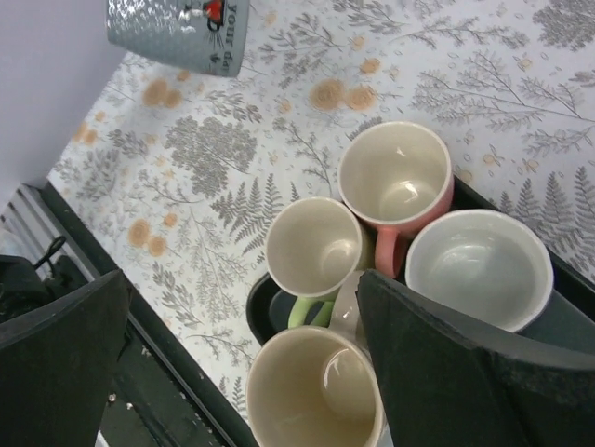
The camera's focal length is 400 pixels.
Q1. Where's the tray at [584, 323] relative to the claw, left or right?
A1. right

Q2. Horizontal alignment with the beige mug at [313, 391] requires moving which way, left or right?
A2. right

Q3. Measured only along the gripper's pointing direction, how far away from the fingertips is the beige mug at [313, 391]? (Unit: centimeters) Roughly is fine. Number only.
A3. 2

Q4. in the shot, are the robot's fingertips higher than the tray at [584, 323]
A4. yes

